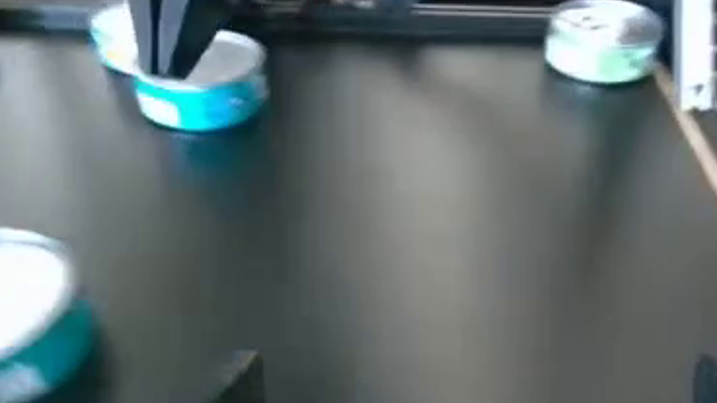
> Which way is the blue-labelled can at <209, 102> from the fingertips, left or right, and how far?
left 14.9 cm
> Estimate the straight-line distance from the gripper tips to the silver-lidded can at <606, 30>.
42.8 cm
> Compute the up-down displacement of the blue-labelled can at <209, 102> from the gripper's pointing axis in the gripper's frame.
up 1.7 cm
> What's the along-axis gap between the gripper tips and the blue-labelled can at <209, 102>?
31.8 cm
